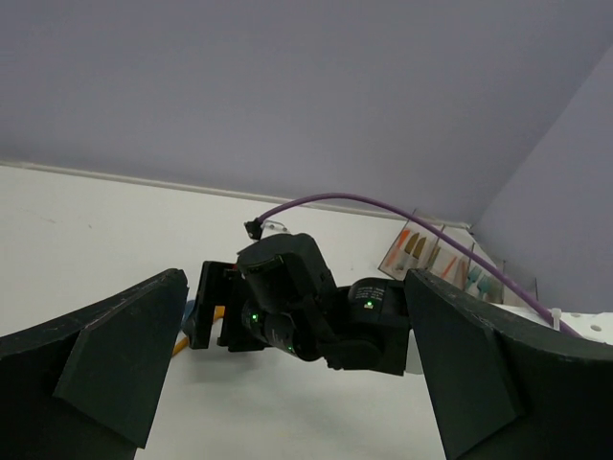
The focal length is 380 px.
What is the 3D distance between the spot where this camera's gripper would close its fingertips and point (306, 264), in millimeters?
180

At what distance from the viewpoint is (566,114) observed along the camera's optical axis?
890 millimetres

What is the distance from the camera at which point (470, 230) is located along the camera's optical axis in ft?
3.680

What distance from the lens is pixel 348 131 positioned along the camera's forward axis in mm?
806

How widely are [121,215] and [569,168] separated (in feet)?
3.191

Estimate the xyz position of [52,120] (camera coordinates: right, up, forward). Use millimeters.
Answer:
(-450, 202, 649)

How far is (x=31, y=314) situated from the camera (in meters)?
0.448

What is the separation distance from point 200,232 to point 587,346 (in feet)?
2.125

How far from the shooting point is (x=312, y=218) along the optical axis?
830mm

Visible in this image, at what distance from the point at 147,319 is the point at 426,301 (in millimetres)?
91

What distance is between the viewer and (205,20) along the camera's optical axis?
60.3 cm

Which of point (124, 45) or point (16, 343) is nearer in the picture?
point (16, 343)

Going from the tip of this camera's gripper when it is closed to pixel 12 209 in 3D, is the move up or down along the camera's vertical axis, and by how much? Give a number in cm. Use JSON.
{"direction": "up", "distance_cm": 5.6}

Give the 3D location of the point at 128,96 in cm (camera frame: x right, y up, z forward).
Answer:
(-31.8, 24.5, 65.4)

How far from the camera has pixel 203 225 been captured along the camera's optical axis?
686mm

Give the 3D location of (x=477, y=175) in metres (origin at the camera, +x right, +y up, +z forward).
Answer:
(0.446, 0.158, 0.989)

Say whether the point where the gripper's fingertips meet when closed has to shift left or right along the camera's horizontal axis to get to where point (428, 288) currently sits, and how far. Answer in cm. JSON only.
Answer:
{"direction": "right", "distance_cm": 4.6}

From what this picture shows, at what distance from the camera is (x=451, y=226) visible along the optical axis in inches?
42.27

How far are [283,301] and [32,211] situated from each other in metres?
0.477

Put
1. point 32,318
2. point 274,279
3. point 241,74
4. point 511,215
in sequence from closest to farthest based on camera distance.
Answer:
point 274,279, point 32,318, point 241,74, point 511,215

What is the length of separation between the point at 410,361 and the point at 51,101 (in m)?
0.696

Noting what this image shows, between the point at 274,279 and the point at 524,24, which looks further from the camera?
the point at 524,24

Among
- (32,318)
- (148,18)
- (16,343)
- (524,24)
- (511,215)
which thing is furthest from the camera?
(511,215)

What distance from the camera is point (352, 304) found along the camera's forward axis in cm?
33.9

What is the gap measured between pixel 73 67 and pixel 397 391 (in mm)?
721

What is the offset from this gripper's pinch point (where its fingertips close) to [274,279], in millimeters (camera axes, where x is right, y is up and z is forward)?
(-25, -22, 182)

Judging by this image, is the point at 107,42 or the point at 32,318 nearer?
the point at 32,318
